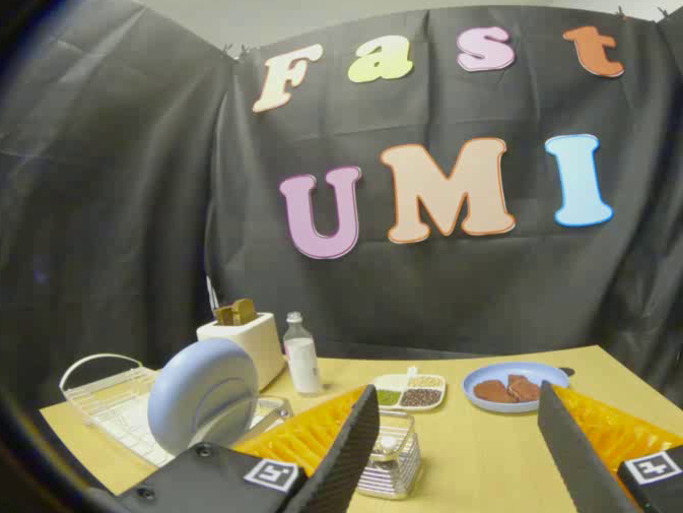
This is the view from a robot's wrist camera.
1. What is the range offset of the spot at (258, 301) behind the spot at (545, 451) in centimetres? Format: JSON
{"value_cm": 81.1}
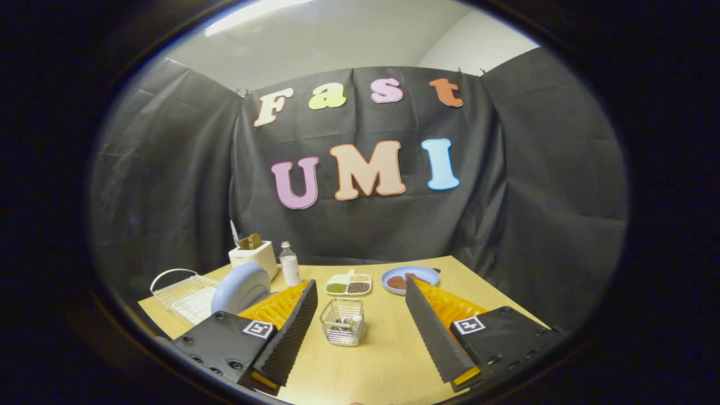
2. What is the range offset of the spot at (279, 274) behind the spot at (233, 251) in centimetres? Format: JSON
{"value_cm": 17.3}
